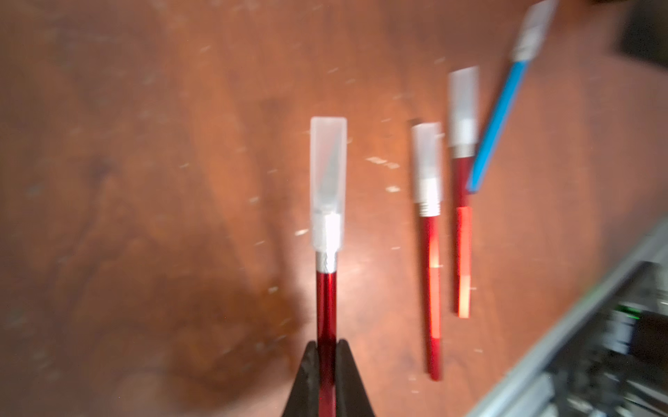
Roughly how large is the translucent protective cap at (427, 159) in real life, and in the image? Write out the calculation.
Real size ≈ 4.6 cm
Edges: (426, 123), (430, 203)
Apparent size = √((430 - 426)² + (203 - 123)²) = 80 px
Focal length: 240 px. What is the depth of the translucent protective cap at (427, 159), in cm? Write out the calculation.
Distance = focal length · real size / apparent size = 240 · 4.6 / 80 = 13.8 cm
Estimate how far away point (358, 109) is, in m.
0.124
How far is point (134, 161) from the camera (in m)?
0.089
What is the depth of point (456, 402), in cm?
16.0
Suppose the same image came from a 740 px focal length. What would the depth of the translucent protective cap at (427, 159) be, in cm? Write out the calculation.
Distance = focal length · real size / apparent size = 740 · 4.6 / 80 = 42.5 cm
